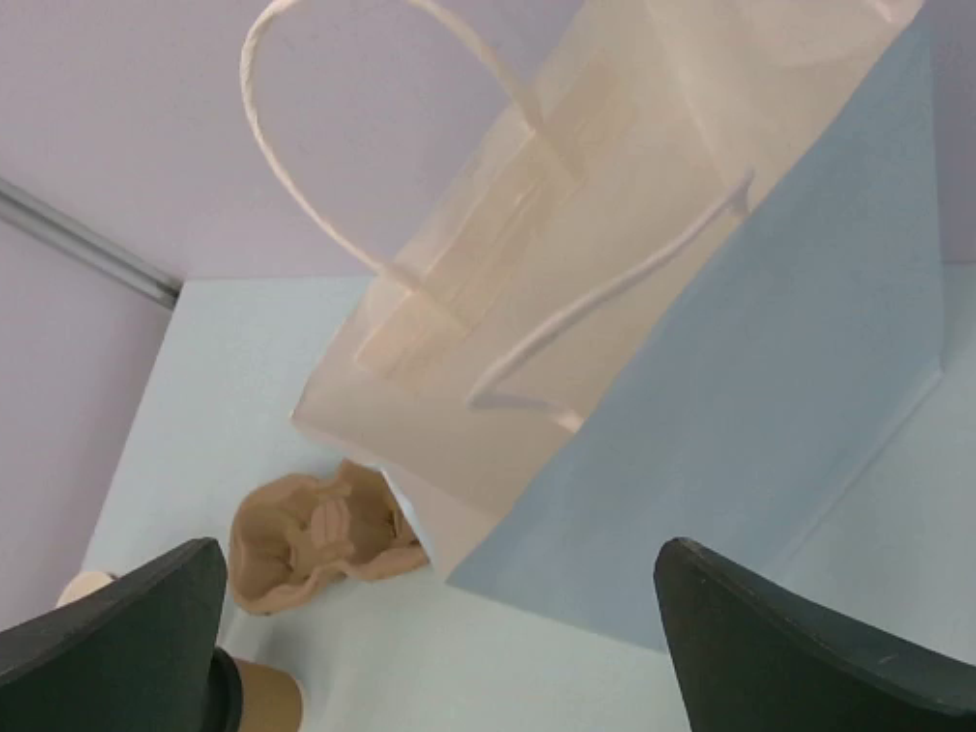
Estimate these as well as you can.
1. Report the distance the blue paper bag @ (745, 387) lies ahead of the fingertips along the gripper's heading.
Only counting the approach direction, the blue paper bag @ (745, 387) is forward of the fingertip plane by 11.4 centimeters.
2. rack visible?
no
